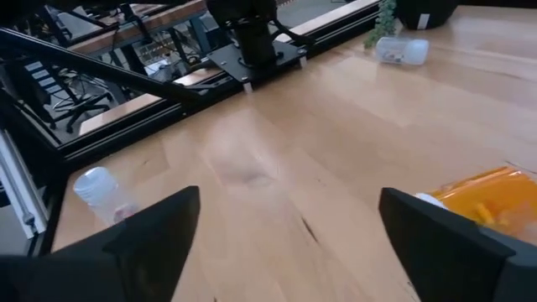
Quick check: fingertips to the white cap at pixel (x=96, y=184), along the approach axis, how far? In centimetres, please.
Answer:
approximately 13.3 centimetres
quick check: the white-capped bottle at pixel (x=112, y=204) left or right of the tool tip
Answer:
left
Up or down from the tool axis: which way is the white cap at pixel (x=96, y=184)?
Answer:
down
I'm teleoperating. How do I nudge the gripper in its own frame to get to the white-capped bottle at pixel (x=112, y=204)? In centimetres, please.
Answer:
16.8 centimetres left, then 9.2 centimetres down, then 13.9 centimetres forward
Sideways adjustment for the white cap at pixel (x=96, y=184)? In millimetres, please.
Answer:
175 millimetres left
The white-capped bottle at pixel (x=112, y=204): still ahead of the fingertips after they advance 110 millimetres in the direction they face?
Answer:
yes
